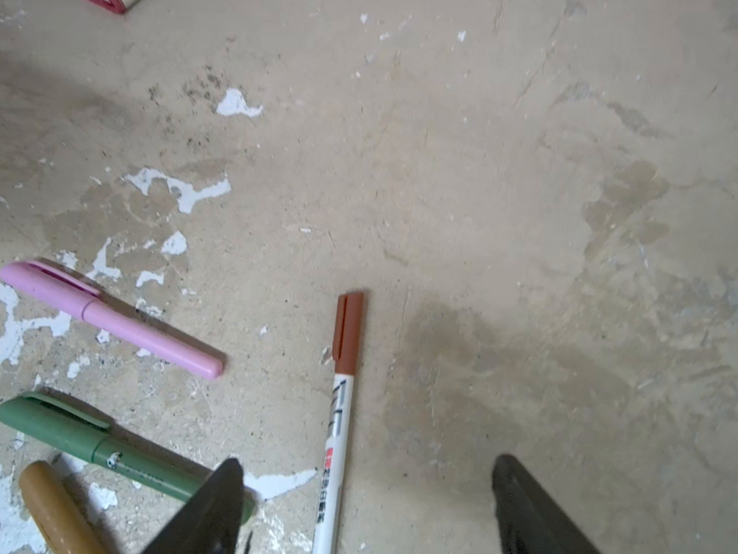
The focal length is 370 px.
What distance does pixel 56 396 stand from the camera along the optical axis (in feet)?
0.64

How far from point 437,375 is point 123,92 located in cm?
27.0

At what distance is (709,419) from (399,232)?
0.592 feet

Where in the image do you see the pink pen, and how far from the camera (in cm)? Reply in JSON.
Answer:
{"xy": [115, 318], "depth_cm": 19.6}

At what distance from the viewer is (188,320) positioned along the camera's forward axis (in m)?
0.21

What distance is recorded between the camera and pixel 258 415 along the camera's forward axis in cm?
19.2

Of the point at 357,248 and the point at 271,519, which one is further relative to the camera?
the point at 357,248

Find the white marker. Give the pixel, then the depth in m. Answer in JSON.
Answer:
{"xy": [336, 454], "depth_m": 0.179}

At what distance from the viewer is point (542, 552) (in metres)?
0.07

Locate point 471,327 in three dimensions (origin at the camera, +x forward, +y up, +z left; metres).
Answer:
(0.202, -0.026, -0.056)

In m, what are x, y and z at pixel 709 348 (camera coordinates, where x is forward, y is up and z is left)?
(0.197, -0.035, -0.180)

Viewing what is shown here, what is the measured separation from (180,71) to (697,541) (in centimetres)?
38.5

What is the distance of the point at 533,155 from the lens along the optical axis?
0.23 m

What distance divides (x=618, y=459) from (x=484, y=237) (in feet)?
0.40

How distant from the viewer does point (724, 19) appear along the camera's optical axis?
259mm

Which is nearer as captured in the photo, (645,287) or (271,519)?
(271,519)

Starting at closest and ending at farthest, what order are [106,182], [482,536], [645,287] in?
1. [482,536]
2. [645,287]
3. [106,182]

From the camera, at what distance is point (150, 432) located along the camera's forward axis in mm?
190

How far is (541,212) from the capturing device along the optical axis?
0.720 feet
